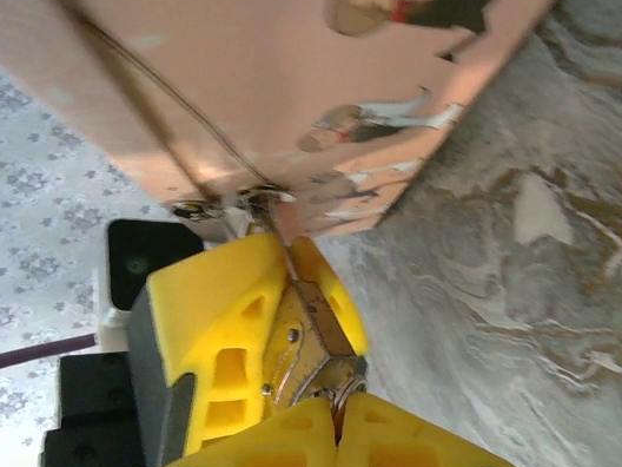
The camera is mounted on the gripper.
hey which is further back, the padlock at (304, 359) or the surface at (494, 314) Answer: The surface at (494, 314)
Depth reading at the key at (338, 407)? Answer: 3.3 in
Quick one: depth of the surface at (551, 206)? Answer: 4.1 in
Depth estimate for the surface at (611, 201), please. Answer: 3.4 in
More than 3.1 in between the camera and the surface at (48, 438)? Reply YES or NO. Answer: YES
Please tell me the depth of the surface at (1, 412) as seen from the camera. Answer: 23.8 in
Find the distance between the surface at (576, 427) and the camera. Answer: 4.1 in
